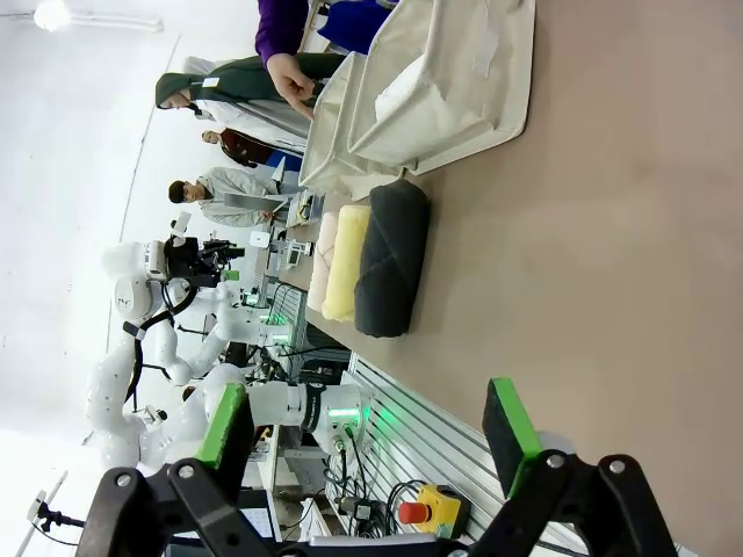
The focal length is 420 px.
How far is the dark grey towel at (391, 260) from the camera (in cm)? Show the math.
True size ~ 21.9 cm
Edge pixels: (379, 337), (404, 180)
Apparent size = sqrt((404 - 379)**2 + (337 - 180)**2) = 159 px
Depth = focal length * true size / apparent size = 420 * 21.9 / 159 = 57.8 cm
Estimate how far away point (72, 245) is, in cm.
420.8
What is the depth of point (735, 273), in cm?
19.5
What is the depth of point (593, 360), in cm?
29.9
